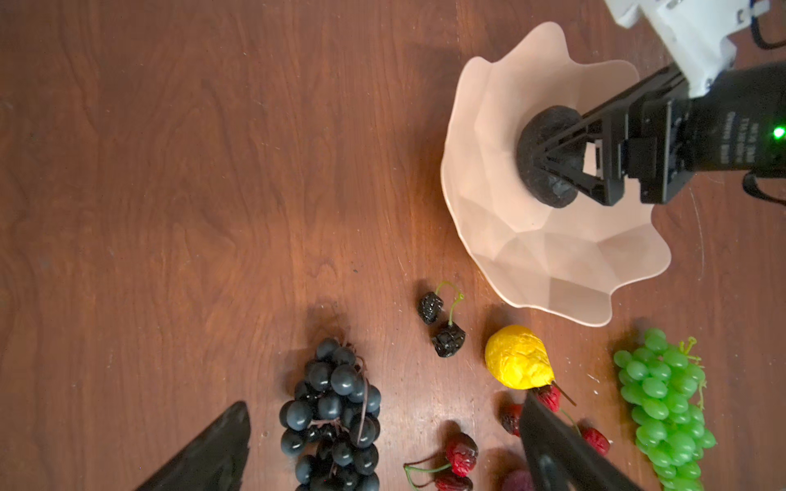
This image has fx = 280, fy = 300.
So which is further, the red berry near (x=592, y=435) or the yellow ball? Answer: the red berry
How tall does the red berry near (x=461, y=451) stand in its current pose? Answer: around 2.5 cm
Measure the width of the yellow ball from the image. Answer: around 5.3 cm
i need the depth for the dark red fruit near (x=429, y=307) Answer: around 25.5 cm
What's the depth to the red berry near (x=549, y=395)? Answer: around 27.6 cm
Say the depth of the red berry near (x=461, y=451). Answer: around 25.3 cm
